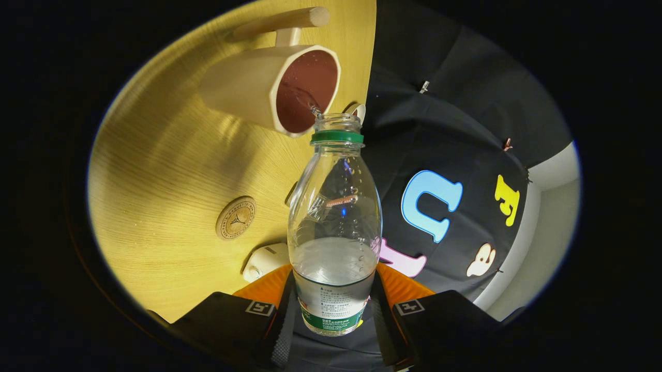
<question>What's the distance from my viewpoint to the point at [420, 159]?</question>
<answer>0.712 m</answer>
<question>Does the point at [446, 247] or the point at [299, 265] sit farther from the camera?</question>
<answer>the point at [446, 247]</answer>
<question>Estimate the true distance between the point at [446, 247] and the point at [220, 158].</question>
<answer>0.872 m</answer>
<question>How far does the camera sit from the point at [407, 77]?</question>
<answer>0.652 m</answer>
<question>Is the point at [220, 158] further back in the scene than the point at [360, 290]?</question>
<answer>yes</answer>
